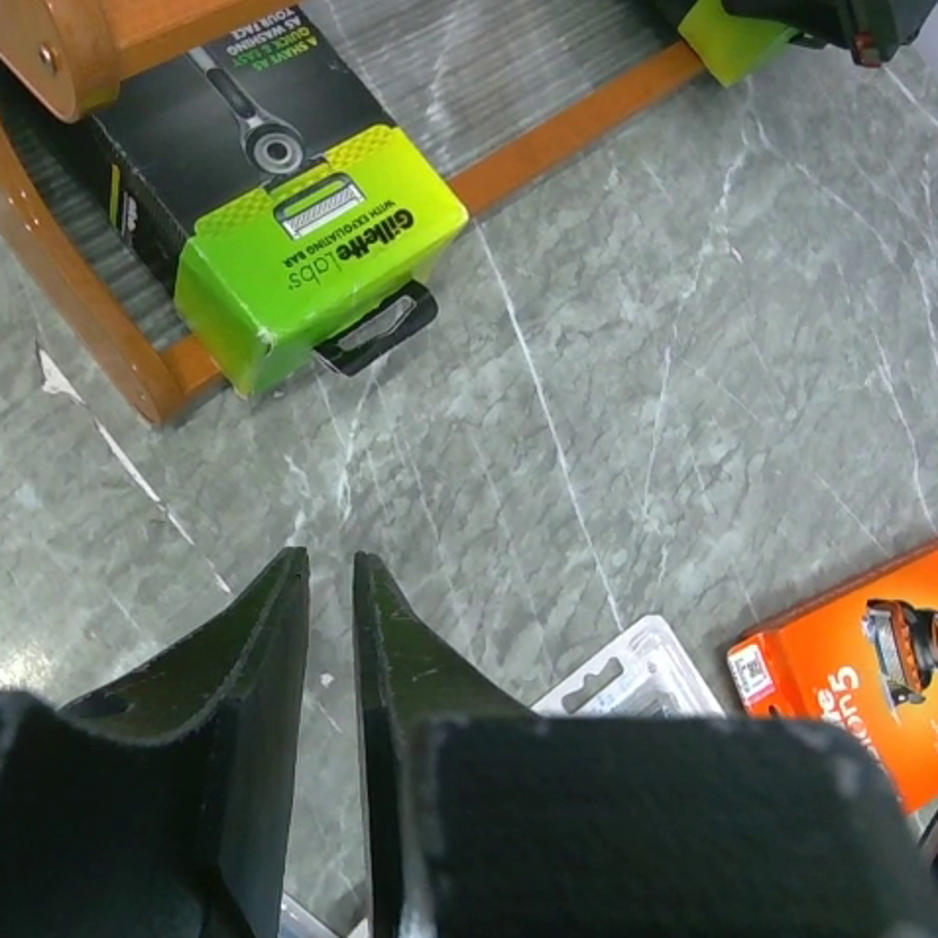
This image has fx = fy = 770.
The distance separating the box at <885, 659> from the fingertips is 0.35 m.
